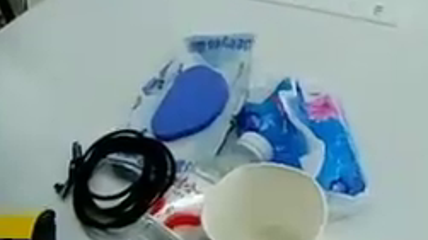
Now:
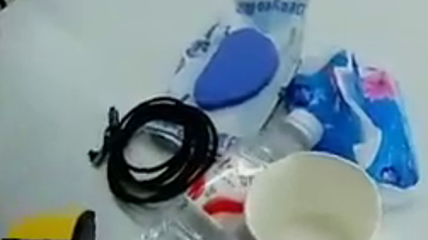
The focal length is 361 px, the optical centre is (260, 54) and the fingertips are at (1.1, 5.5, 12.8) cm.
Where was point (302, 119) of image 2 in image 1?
[253, 140]
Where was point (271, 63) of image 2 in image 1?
[222, 95]
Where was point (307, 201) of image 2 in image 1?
[259, 208]
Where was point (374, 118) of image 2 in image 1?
[318, 134]
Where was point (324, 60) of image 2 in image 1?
[271, 89]
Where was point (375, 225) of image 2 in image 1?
[322, 222]
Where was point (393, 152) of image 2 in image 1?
[340, 165]
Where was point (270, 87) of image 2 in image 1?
[222, 116]
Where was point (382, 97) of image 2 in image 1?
[327, 118]
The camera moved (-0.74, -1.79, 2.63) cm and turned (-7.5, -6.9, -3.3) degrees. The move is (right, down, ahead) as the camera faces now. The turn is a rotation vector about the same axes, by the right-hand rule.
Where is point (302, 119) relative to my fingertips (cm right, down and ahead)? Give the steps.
Match in image 1: (253, 140)
Lens distortion: small
Corrected for the turn = (253, 140) rotated by (7.5, 6.9, 3.3) degrees = (293, 92)
Parallax in y = 92 - 119 = -27 px
Pixels from centre = 92 - 54 = 38 px
Depth = (focal length · move down - pixels from centre · move ahead) / parallax = (361 · (-1.79) - 38 · 2.63) / (-27) = (-646.19 - 99.94) / (-27) = -746.13 / (-27) = 27.6 cm
Right of the camera = (x - centre x) · depth / focal length = (302 - 260) · 27.6 / 361 = 3.2 cm
Down from the camera = (y - centre y) · depth / focal length = (119 - 54) · 27.6 / 361 = 5.0 cm
Offset = (right, down, depth) - fingertips = (3.2, 5.0, 27.6) - (1.1, 5.5, 12.8) = (2.1, -0.5, 14.8) cm
Between the fingers? no
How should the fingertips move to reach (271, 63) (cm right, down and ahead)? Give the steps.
Match in image 1: (222, 95)
Lens distortion: small
Corrected for the turn = (222, 95) rotated by (7.5, 6.9, 3.3) degrees = (265, 46)
Parallax in y = 46 - 63 = -17 px
Pixels from centre = 46 - 54 = -8 px
Depth = (focal length · move down - pixels from centre · move ahead) / parallax = (361 · (-1.79) - (-8) · 2.63) / (-17) = (-646.19 - (-21.04)) / (-17) = -625.15 / (-17) = 36.8 cm
Right of the camera = (x - centre x) · depth / focal length = (271 - 260) · 36.8 / 361 = 1.1 cm
Down from the camera = (y - centre y) · depth / focal length = (63 - 54) · 36.8 / 361 = 0.9 cm
Offset = (right, down, depth) - fingertips = (1.1, 0.9, 36.8) - (1.1, 5.5, 12.8) = (0.0, -4.6, 24.0) cm
Between the fingers? no
